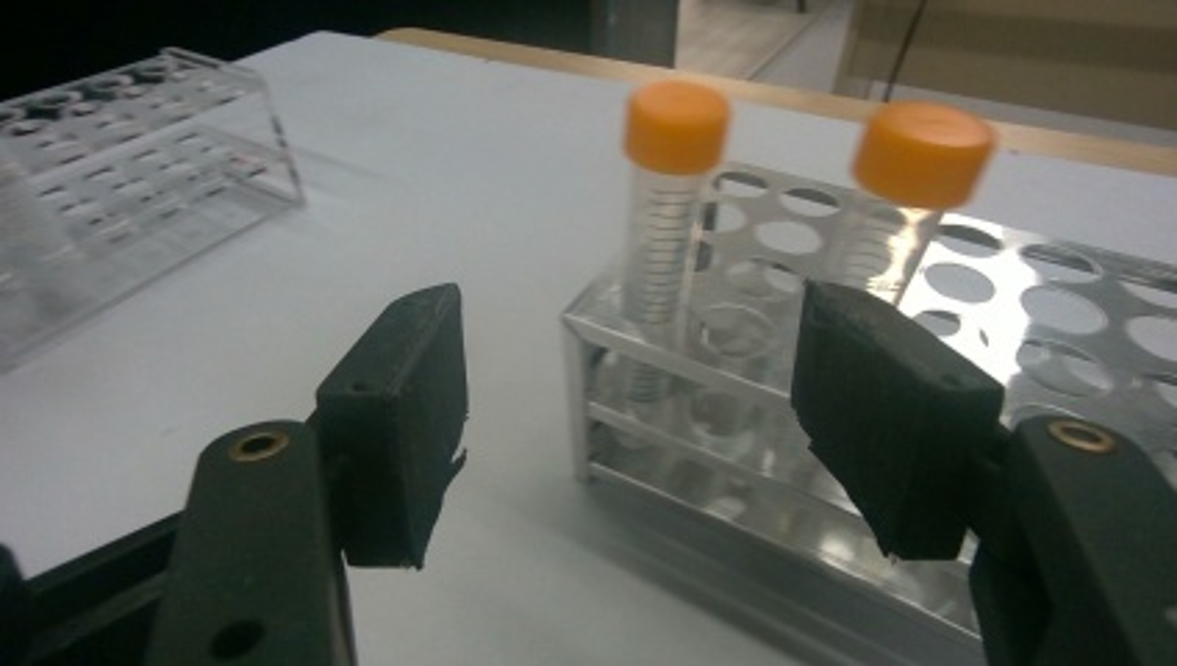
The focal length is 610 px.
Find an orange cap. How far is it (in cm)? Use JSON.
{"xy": [925, 145], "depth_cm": 9.7}
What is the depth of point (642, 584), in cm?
17.6
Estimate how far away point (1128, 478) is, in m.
0.06
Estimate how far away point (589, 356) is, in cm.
16.2
